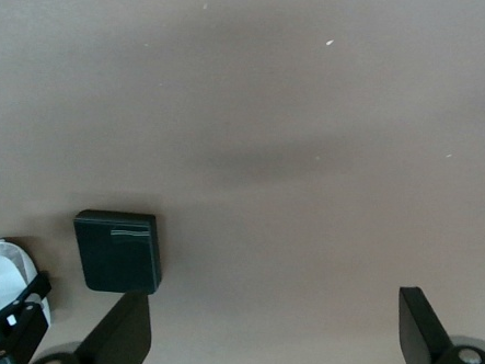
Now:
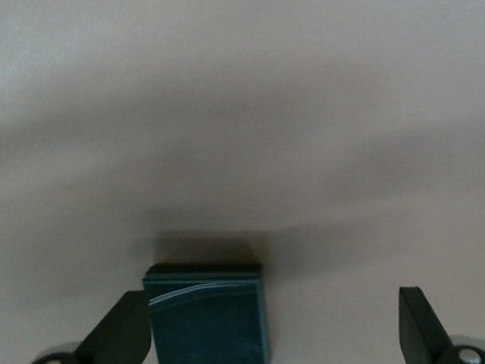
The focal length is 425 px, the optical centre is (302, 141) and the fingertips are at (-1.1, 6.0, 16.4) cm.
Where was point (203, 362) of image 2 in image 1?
[112, 276]
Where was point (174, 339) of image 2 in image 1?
[95, 260]
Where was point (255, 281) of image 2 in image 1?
[147, 226]
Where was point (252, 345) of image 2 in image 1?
[146, 268]
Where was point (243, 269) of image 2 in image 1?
[141, 217]
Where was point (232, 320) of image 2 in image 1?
[133, 251]
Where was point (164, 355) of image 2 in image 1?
[88, 269]
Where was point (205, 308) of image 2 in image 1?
[116, 243]
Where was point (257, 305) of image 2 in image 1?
[149, 243]
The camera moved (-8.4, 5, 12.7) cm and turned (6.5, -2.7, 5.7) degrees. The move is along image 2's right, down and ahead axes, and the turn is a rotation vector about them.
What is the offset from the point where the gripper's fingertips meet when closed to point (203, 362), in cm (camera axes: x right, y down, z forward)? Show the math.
In image 1: (112, 276)
Lens distortion: small
With the camera's turn undone = (112, 276) rotated by (-6.5, 2.7, -5.7) degrees = (144, 346)
Shift in x = 144 - 203 = -59 px
Pixels from centre = 144 - 302 = -158 px
Depth = (focal length * move right - pixels from centre * move ahead) / shift = (425 * (-8.4) - (-158) * 12.7) / (-59) = (-3570 - (-2006.6)) / (-59) = -1563.4 / (-59) = 26.5 cm
Right of the camera = (x - centre x) * depth / focal length = (203 - 302) * 26.5 / 425 = -6.2 cm
Down from the camera = (y - centre y) * depth / focal length = (362 - 141) * 26.5 / 425 = 13.8 cm
From the fingertips = (right, down, depth) - fingertips = (-6.2, 13.8, 26.5) - (-1.1, 6.0, 16.4) = (-5.1, 7.8, 10.1) cm
If I closed now, would that point be between the fingertips? no
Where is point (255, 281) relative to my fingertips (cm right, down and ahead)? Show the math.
In image 1: (147, 226)
Lens distortion: small
With the camera's turn undone = (147, 226) rotated by (-6.5, 2.7, -5.7) degrees = (177, 290)
Shift in x = 177 - 255 = -78 px
Pixels from centre = 177 - 302 = -125 px
Depth = (focal length * move right - pixels from centre * move ahead) / shift = (425 * (-8.4) - (-125) * 12.7) / (-78) = (-3570 - (-1587.5)) / (-78) = -1982.5 / (-78) = 25.4 cm
Right of the camera = (x - centre x) * depth / focal length = (255 - 302) * 25.4 / 425 = -2.8 cm
Down from the camera = (y - centre y) * depth / focal length = (281 - 141) * 25.4 / 425 = 8.4 cm
From the fingertips = (right, down, depth) - fingertips = (-2.8, 8.4, 25.4) - (-1.1, 6.0, 16.4) = (-1.7, 2.4, 9.0) cm
If I closed now, would that point be between the fingertips? no
